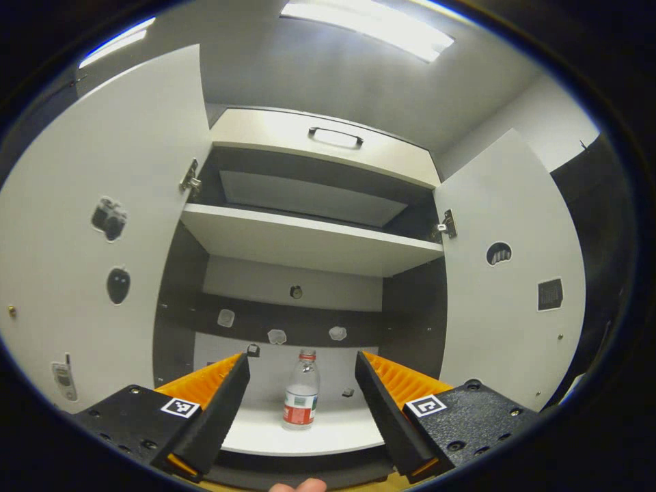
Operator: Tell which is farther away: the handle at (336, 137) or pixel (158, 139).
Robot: The handle at (336, 137)
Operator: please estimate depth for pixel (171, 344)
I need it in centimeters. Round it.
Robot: ~28 cm
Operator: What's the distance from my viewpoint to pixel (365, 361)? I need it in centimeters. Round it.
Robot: ~13 cm
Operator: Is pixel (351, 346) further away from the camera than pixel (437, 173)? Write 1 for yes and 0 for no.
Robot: 1
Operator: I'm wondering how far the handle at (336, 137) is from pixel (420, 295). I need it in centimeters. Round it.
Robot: ~42 cm
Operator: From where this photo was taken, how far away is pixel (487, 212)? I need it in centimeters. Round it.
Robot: ~28 cm
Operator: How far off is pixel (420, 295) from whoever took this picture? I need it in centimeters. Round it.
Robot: ~44 cm
